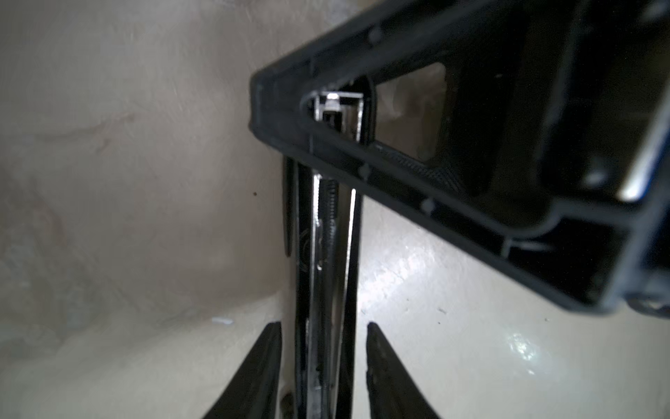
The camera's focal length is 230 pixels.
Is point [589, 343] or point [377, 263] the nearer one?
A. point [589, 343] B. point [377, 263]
B.
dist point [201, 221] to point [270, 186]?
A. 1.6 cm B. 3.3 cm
B.
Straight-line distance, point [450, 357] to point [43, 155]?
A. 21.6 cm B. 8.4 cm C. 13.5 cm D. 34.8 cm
A.
